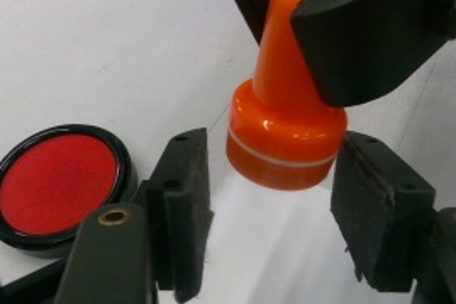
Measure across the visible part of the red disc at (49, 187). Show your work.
True size: about 5.5 cm
Opposite edges: (7, 223), (104, 143)
Size in pixels = sqrt((104 - 7)^2 + (223 - 143)^2) = 126 px
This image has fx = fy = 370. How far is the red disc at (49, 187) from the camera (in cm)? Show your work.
Depth = focal length * true size / size in pixels = 370 * 5.5 / 126 = 16.2 cm
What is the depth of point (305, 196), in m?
0.17
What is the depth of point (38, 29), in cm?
25.0
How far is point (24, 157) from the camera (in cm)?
17.9
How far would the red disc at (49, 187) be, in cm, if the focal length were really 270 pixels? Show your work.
Depth = focal length * true size / size in pixels = 270 * 5.5 / 126 = 11.8 cm
